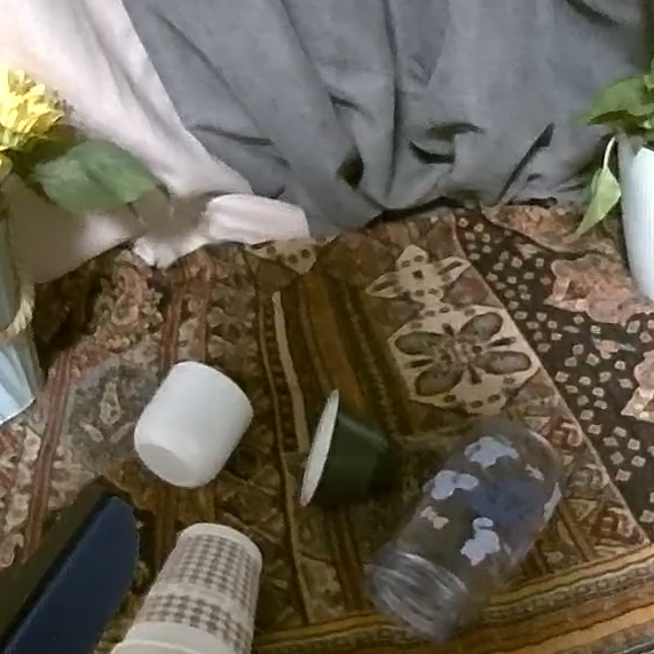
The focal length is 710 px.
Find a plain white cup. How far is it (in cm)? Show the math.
Position in the image: (192, 425)
Edge pixels: (151, 400), (233, 453)
Span in the image = √((233 − 151)² + (453 − 400)²) = 98 px
Actual span ≈ 6.5 cm
Distance from the camera = focal length × actual span / span in the image = 710 × 6.5 / 98 = 47.1 cm
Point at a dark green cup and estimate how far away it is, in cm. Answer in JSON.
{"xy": [347, 454], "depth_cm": 40.8}
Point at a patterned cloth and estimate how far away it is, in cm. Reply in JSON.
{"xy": [628, 608], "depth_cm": 35.4}
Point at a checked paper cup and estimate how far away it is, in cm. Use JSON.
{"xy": [195, 625], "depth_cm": 30.5}
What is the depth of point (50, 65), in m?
0.491
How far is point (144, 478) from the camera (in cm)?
46.8
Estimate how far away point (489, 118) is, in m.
0.541
